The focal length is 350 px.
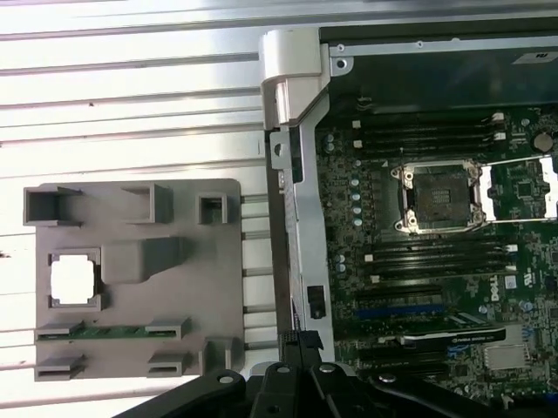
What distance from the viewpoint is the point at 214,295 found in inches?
14.46

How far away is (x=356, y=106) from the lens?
1.115ft

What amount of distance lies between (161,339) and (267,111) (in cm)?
24.2

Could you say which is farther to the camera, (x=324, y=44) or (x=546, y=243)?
(x=546, y=243)

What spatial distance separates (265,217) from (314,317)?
184 millimetres

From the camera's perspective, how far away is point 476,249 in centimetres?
35.9

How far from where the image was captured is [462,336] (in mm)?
288

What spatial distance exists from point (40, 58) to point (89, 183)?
0.502 feet

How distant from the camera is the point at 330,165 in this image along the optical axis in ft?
1.19

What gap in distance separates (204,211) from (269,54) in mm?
175

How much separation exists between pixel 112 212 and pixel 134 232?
0.105 feet

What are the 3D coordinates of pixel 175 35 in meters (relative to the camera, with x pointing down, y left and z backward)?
(-0.200, 0.114, -0.383)

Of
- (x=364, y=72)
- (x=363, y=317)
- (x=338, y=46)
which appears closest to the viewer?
(x=338, y=46)

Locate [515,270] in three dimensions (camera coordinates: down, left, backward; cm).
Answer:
(5.9, -25.1, -36.0)

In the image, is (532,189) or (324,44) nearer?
(324,44)

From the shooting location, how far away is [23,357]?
0.37 metres

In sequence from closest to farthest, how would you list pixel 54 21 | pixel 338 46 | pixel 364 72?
pixel 338 46 → pixel 364 72 → pixel 54 21

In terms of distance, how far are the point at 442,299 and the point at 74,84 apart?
1.513ft

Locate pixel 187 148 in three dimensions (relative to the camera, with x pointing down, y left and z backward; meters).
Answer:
(-0.072, 0.098, -0.378)

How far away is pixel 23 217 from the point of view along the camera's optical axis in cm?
32.6

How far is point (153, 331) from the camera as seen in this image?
1.135 ft

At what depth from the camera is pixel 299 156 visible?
0.739 feet

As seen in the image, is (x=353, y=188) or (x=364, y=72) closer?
(x=364, y=72)
